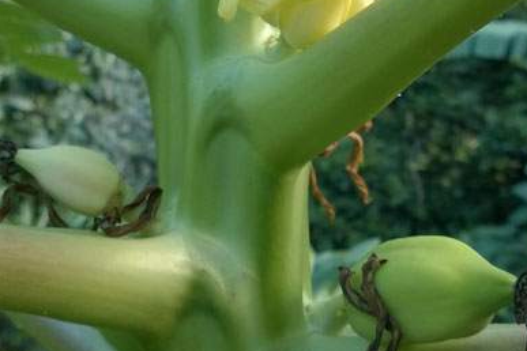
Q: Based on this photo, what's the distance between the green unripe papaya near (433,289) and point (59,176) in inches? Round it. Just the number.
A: 4
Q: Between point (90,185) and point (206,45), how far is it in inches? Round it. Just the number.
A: 2
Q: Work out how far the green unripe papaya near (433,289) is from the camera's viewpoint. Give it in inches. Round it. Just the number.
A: 15
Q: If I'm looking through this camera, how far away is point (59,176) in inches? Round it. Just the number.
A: 17
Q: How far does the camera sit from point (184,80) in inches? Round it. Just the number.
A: 17
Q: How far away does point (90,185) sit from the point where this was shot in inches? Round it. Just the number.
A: 17
